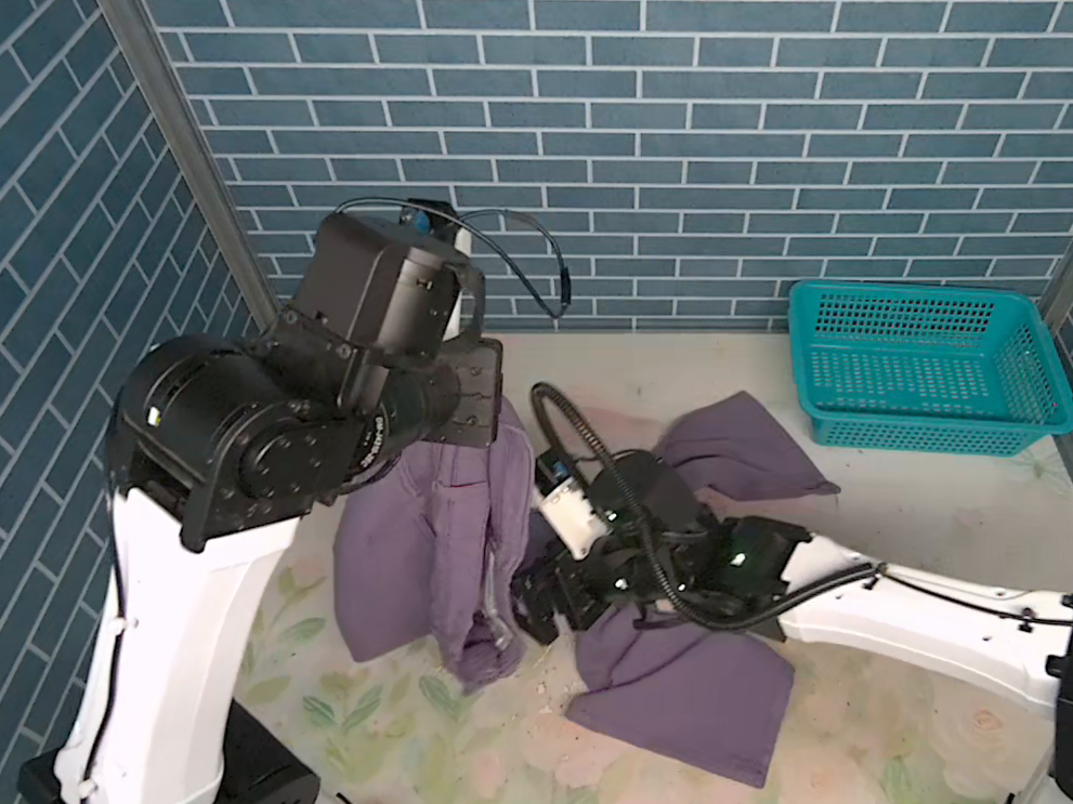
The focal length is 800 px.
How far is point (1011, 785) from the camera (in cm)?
82.8
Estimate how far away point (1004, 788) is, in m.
0.83
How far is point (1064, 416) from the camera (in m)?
1.01
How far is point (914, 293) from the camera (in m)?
1.17
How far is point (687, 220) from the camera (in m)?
1.11
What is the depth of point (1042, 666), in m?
0.46
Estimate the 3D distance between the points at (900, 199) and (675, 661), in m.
0.68
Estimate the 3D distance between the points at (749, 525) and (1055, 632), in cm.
21.3
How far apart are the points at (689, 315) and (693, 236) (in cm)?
14.8
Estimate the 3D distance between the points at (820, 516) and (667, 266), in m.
0.42
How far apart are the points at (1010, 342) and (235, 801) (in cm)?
110.3
